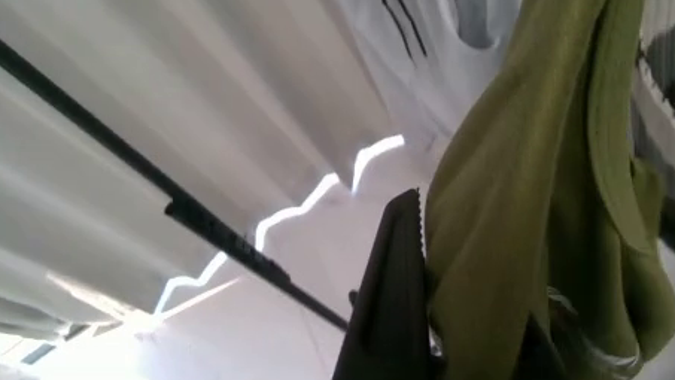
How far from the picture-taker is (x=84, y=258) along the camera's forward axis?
1467mm

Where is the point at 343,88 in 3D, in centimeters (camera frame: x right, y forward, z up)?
(2.3, 142.7, 29.1)

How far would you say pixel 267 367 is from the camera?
136.0 centimetres

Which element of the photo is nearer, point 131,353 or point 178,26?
point 178,26

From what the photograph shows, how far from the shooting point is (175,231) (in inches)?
59.83

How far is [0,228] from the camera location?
1310mm

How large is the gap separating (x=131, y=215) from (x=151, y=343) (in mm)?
469

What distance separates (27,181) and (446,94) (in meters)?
1.09

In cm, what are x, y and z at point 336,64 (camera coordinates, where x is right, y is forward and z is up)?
(0.2, 136.5, 34.4)

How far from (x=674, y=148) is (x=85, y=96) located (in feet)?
4.06

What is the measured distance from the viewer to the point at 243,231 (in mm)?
1617

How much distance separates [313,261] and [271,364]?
326mm

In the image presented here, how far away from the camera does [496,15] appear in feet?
1.57

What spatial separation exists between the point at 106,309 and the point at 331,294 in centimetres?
77.0

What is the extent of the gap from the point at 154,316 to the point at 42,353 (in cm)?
47.4

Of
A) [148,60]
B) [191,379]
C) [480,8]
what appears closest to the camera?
[480,8]

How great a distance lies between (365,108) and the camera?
4.921 ft

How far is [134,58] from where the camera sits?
1182 millimetres

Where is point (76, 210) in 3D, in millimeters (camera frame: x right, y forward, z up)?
(-694, 1363, -59)

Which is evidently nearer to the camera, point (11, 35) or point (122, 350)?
point (11, 35)

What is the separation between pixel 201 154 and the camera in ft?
4.64

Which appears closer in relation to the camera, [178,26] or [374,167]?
[178,26]

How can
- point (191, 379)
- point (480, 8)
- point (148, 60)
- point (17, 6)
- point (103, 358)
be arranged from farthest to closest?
point (103, 358), point (191, 379), point (148, 60), point (17, 6), point (480, 8)
